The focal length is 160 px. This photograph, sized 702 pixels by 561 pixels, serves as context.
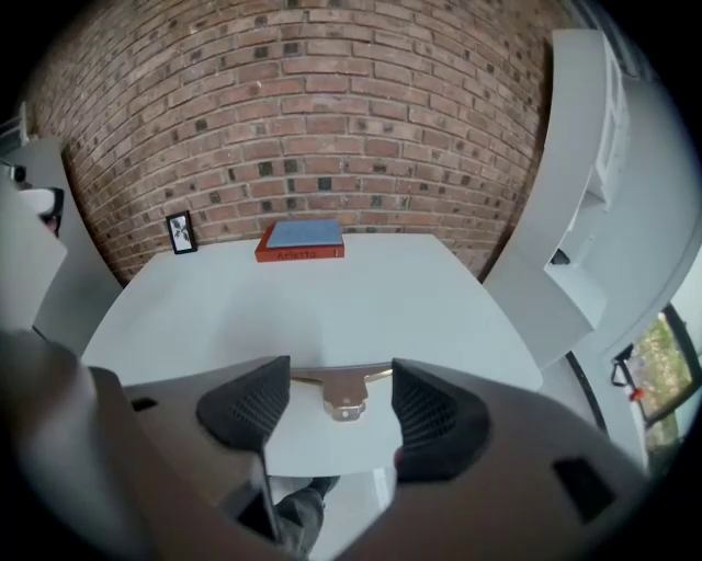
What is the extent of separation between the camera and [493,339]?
0.278 m

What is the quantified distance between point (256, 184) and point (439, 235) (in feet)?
2.452

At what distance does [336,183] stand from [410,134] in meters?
0.289

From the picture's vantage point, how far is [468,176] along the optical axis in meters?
0.502

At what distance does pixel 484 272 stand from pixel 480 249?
251 mm

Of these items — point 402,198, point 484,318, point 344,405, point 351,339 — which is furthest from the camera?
point 402,198

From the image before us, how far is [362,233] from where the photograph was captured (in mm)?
597

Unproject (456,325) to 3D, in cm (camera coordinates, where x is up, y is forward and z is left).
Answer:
(-9.7, 30.8, -23.8)

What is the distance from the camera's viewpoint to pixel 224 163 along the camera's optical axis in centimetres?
37.7

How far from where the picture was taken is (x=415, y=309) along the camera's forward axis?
0.343 m

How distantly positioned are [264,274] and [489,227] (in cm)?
103.6

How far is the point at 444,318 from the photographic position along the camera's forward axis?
32.4 centimetres

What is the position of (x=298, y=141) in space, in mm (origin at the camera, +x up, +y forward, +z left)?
(398, 385, 132)

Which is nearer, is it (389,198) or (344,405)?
(344,405)

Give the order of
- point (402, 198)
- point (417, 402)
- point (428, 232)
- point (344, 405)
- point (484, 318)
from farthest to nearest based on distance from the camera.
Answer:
point (428, 232) → point (402, 198) → point (484, 318) → point (344, 405) → point (417, 402)

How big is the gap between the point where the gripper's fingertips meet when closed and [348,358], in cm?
17.6

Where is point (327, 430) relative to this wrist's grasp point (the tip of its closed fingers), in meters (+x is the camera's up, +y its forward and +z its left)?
(-0.155, 0.077, 0.018)

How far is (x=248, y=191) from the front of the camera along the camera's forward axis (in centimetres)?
45.2

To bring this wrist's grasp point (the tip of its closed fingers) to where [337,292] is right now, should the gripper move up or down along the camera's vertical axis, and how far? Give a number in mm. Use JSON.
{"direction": "up", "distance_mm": 27}

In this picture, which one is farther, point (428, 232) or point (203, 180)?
point (428, 232)

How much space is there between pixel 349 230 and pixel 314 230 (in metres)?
0.161

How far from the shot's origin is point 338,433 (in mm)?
181

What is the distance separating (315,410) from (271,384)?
19.5 centimetres

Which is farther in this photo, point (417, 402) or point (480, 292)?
point (480, 292)

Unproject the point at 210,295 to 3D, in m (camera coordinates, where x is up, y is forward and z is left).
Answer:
(-0.038, 0.354, 0.344)

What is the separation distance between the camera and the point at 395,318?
1.070ft

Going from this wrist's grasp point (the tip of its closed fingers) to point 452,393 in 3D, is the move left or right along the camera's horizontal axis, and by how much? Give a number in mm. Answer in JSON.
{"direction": "right", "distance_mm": 45}
